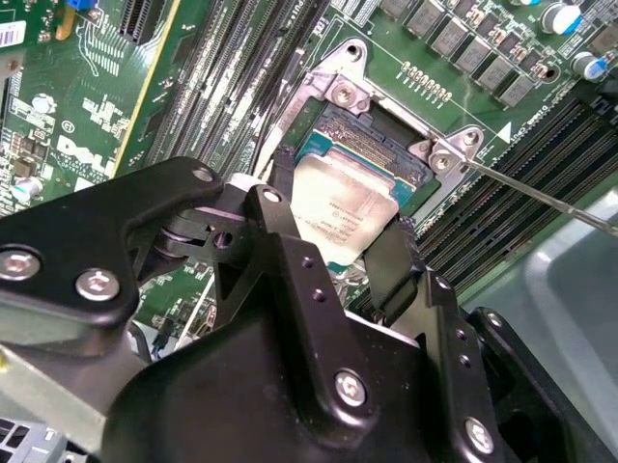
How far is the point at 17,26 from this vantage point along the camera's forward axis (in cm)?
10.8

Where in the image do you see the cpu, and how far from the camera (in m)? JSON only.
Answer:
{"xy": [343, 203], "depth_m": 0.146}

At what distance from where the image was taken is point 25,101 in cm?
15.3

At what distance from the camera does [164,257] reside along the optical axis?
3.92 inches

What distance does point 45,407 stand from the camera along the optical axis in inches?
2.26

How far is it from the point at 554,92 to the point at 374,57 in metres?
0.07

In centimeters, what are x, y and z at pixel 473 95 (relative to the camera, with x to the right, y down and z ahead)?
(6.1, -4.9, 13.9)

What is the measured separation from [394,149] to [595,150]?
0.08m

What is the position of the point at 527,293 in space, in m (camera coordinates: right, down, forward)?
(0.099, 0.029, 0.170)

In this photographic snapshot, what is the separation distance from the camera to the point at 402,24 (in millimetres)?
126

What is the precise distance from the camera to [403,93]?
140mm

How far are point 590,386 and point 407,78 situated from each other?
0.409 feet

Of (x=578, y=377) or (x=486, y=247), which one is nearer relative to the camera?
(x=578, y=377)

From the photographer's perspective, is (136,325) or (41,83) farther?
(136,325)

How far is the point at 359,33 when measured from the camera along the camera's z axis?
130mm

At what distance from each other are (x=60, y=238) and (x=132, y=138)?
7.2 centimetres

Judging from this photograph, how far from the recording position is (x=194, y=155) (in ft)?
0.52
